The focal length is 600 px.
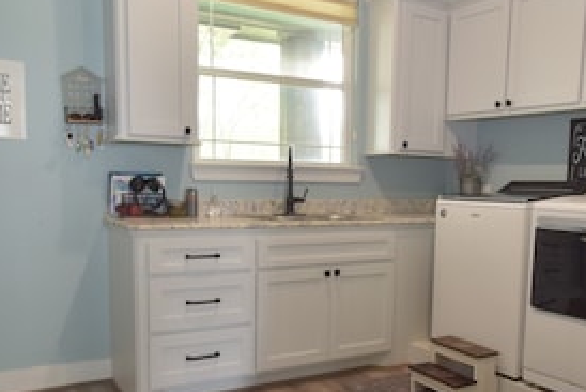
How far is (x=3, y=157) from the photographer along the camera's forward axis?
312cm

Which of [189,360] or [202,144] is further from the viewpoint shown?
[202,144]

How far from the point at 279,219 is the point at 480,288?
3.83 ft

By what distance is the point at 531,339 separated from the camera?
285 centimetres

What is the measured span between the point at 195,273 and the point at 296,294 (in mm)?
576

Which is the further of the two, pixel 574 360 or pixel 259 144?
pixel 259 144

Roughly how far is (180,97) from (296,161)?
0.94 metres

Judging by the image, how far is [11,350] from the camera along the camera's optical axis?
3141 millimetres

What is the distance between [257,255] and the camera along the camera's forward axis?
312 cm

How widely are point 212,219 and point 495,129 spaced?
2.05 metres

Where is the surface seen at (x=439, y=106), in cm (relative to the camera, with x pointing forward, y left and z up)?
(403, -100, 60)

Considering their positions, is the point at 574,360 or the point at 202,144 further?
the point at 202,144

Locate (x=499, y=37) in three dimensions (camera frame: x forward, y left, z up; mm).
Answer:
(3624, -1265, 950)

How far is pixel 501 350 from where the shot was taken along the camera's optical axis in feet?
9.81

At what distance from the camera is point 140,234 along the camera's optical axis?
284cm

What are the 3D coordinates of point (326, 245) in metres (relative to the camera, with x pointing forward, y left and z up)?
(3.30, -0.19, -0.28)

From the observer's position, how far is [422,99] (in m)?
3.97

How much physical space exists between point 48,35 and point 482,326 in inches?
107

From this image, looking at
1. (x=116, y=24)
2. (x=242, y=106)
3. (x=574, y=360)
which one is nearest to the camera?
(x=574, y=360)

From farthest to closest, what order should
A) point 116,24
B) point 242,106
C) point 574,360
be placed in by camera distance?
point 242,106 > point 116,24 > point 574,360

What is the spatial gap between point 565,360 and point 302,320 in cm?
136

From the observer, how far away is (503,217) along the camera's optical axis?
303 cm

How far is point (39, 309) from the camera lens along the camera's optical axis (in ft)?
10.5
